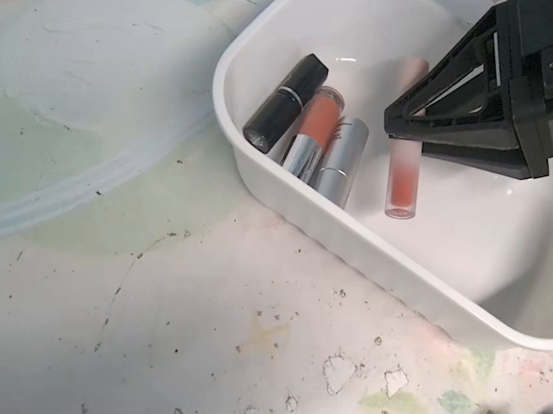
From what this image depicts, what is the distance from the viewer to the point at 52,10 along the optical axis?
34.9cm

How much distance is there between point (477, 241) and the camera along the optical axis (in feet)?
0.934

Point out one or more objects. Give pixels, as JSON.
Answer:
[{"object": "shallow white plastic storage box", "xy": [422, 296]}]

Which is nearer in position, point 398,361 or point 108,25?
point 398,361

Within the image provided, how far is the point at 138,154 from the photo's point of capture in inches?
11.92

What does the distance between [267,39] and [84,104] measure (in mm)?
126

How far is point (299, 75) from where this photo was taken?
12.12 inches

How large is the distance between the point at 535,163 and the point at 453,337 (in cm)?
11.5

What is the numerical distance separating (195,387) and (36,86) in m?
0.207

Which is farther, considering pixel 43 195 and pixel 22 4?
pixel 22 4

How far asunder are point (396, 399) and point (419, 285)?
7.1 centimetres

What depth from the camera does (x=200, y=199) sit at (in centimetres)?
29.1

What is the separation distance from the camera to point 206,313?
0.261 m

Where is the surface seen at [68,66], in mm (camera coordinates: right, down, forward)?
(-130, -82, 329)

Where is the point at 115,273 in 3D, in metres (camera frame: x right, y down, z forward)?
(-0.089, 0.038, 0.269)

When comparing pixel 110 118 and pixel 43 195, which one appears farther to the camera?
pixel 110 118

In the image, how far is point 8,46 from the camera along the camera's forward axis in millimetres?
333

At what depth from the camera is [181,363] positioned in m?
0.248
